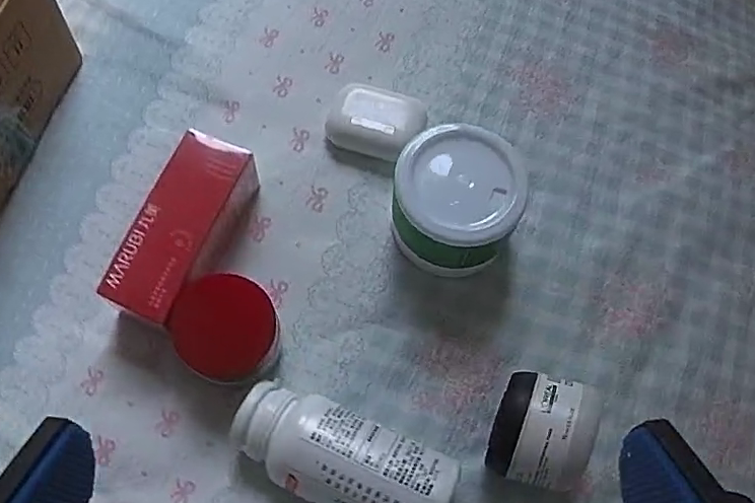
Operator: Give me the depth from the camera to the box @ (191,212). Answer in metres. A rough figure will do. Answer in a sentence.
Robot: The estimated depth of the box @ (191,212) from the camera is 0.31 m.
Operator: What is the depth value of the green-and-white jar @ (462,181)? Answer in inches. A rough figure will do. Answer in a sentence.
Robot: Seen from the camera, the green-and-white jar @ (462,181) lies at a depth of 12 in.
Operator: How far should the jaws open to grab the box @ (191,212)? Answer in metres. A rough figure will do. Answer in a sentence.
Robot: Side to side, the width of the box @ (191,212) is about 0.05 m.
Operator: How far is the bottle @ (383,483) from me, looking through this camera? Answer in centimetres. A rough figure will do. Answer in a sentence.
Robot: The camera sees the bottle @ (383,483) at a depth of 26 cm.
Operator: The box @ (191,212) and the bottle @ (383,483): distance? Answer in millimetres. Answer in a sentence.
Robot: Taking depth into account, the box @ (191,212) and the bottle @ (383,483) are 163 mm apart.
